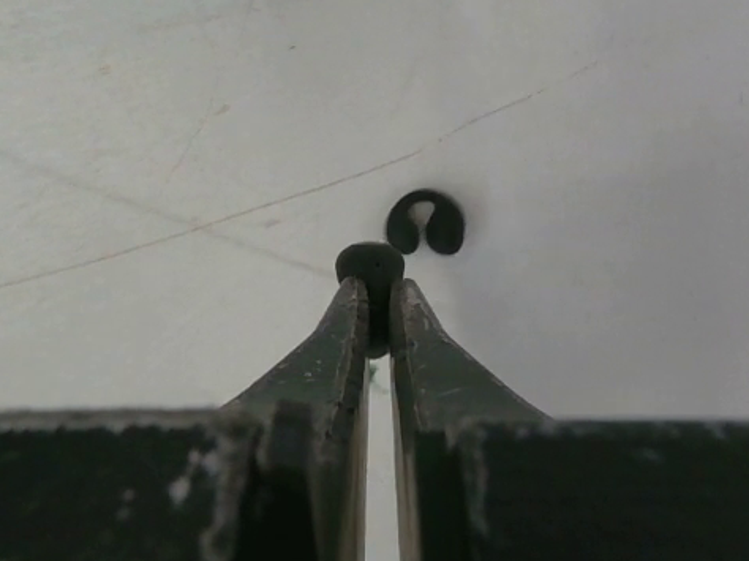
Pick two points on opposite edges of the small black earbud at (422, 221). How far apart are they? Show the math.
Actual size ≈ 2.6 cm
Edges: (388, 220), (465, 223)
Size in pixels = sqrt((465 - 388)^2 + (223 - 220)^2) = 77 px
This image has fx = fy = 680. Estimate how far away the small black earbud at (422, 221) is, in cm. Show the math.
Depth = focal length * actual size / size in pixels = 680 * 2.6 / 77 = 23.0 cm
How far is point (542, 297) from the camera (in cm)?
24.9
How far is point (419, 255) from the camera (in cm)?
23.5
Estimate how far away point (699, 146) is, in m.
0.261
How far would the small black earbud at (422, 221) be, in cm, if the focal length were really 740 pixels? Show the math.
Depth = focal length * actual size / size in pixels = 740 * 2.6 / 77 = 25.0 cm
